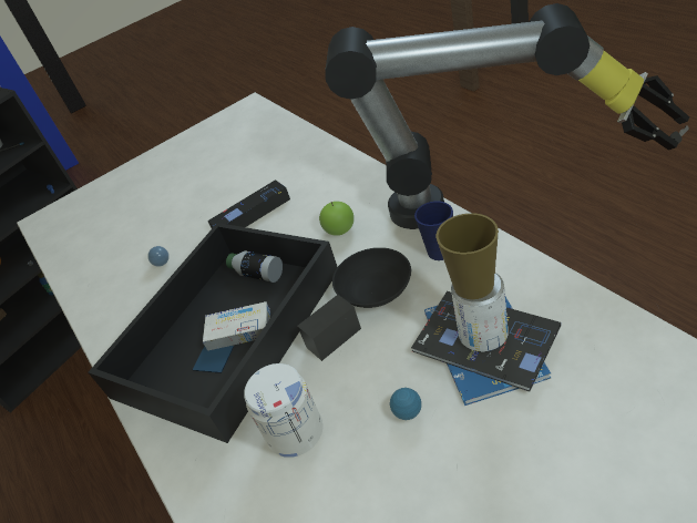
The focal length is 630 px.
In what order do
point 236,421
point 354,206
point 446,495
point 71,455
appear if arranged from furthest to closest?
point 71,455 → point 354,206 → point 236,421 → point 446,495

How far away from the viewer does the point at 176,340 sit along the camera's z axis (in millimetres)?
1133

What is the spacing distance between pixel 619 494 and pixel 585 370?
0.610 feet

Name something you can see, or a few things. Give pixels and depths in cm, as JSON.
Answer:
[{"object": "ball", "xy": [406, 403], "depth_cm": 88.3}, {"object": "tile", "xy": [213, 359], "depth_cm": 107.6}, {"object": "cup", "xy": [471, 266], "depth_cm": 81.9}, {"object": "can", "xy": [482, 318], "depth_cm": 88.6}]

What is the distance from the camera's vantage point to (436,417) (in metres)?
0.91

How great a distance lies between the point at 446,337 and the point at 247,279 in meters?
0.42

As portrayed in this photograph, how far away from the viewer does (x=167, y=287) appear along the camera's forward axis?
3.738 ft

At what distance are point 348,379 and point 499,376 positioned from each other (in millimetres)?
233

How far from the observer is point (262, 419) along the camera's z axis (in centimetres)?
84.7

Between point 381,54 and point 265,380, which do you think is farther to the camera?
point 381,54

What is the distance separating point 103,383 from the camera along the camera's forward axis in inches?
40.45

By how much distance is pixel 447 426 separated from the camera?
89.1cm

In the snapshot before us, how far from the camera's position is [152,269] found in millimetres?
1307

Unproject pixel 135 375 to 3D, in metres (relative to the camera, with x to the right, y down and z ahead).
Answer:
(-0.372, 0.199, 1.094)

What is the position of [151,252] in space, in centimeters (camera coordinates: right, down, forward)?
(-40.5, -1.9, 128.3)

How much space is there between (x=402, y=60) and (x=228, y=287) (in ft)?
1.73

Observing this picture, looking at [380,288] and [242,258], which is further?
[242,258]

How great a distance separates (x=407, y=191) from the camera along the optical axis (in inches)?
45.56
